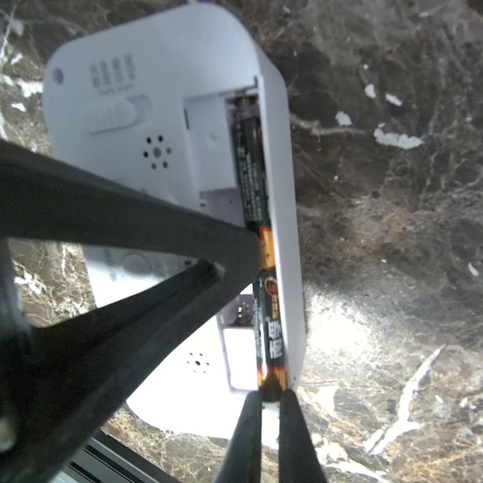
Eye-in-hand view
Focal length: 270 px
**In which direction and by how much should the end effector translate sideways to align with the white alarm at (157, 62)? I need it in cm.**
left by 3.2 cm

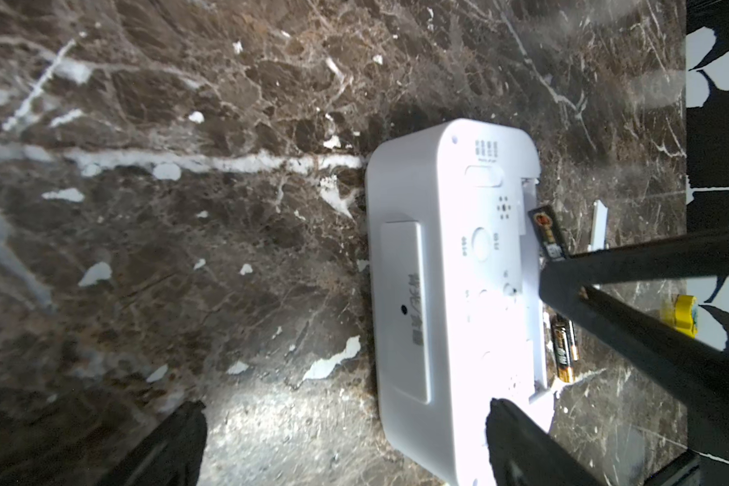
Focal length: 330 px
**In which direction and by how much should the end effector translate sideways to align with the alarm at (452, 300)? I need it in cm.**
right by 4.0 cm

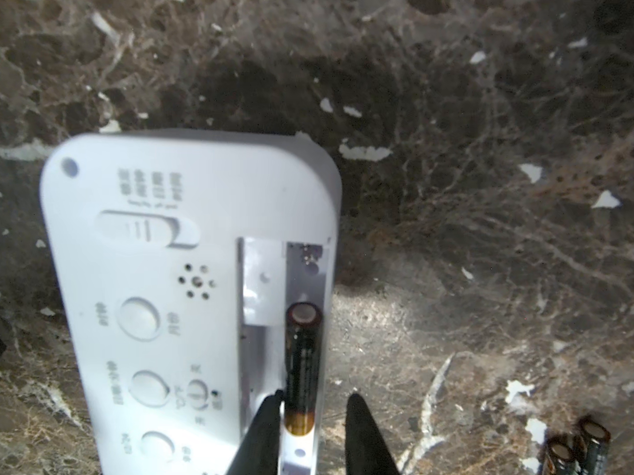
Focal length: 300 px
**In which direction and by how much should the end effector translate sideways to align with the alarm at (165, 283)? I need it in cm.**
left by 3.8 cm

